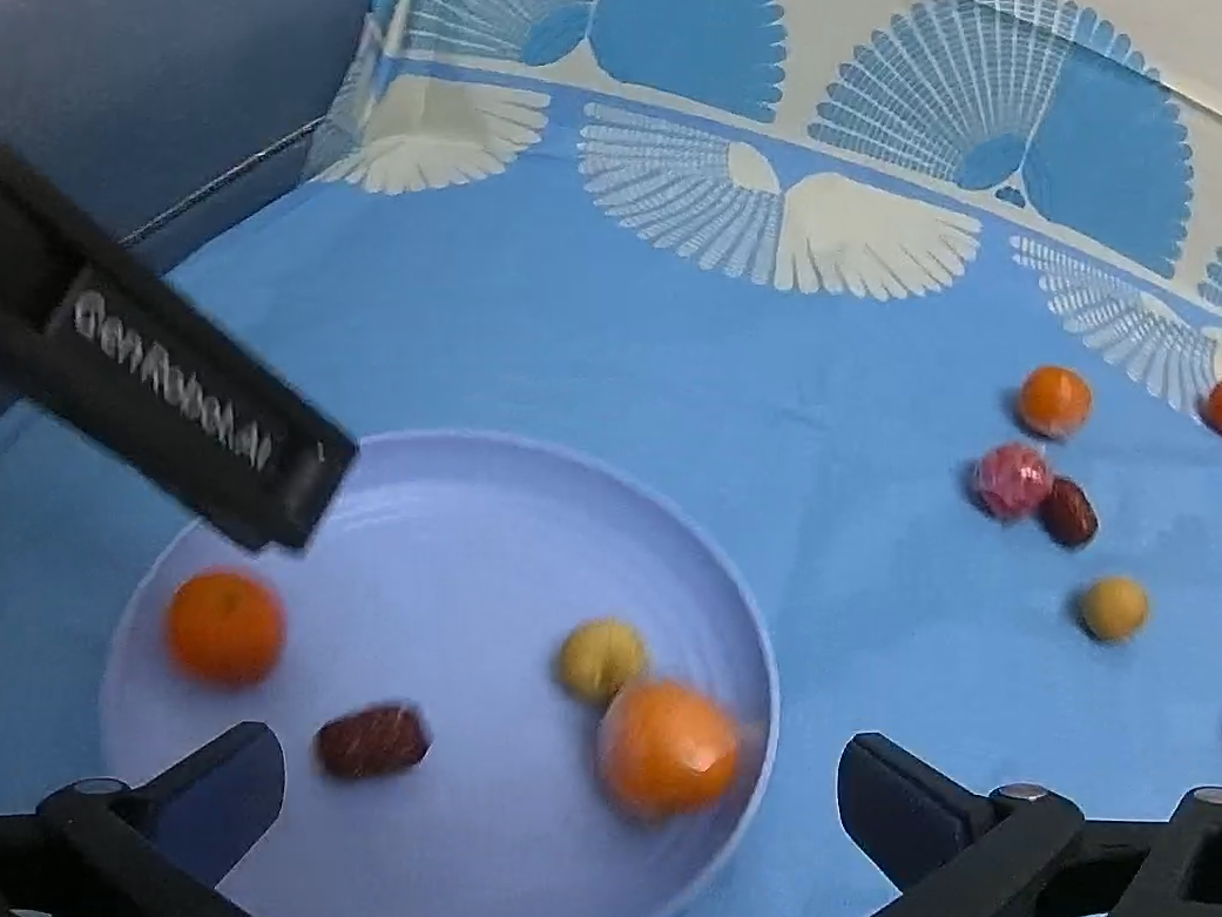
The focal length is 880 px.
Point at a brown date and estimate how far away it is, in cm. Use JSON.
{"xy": [372, 741], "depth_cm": 23.6}
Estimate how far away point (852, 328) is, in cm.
43.1
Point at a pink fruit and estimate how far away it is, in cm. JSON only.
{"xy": [1010, 481], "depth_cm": 33.2}
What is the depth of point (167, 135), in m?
0.396
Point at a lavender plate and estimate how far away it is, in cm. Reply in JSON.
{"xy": [452, 870], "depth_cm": 22.3}
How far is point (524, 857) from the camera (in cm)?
22.8
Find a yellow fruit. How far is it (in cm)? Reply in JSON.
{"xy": [601, 661], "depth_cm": 25.5}
